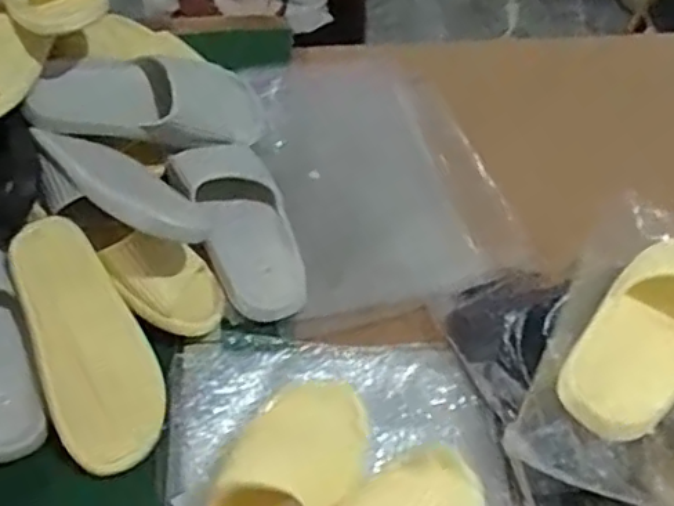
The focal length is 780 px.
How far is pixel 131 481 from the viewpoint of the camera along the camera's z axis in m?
0.705

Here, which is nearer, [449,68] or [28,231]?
[28,231]

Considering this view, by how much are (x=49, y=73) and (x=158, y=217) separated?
0.252 m

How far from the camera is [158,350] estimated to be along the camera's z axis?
2.490 ft

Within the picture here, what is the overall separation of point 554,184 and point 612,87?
0.439 ft

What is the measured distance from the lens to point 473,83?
1.016 m

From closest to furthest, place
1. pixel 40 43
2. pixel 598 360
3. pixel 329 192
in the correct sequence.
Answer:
pixel 598 360, pixel 40 43, pixel 329 192

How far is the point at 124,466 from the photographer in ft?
2.329

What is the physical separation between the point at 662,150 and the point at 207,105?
0.545 meters

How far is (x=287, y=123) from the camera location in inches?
37.22

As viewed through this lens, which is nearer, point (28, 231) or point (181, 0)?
point (28, 231)

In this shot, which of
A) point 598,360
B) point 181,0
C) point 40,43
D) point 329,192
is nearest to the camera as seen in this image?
point 598,360

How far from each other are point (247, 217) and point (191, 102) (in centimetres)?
14.3

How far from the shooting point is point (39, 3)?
31.55 inches

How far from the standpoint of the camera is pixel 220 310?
79.5 cm

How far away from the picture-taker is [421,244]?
2.802ft

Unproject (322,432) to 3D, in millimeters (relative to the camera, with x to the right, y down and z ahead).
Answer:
(-11, 140, 613)

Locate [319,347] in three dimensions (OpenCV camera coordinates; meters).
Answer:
(-0.018, 0.096, 0.789)

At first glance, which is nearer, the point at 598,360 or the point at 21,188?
the point at 598,360

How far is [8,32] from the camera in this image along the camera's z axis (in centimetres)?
80.8

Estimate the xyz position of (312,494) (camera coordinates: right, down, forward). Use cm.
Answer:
(-1.8, 17.7, 57.2)

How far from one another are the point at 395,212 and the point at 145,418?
353 millimetres

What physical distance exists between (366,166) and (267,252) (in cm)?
16.8
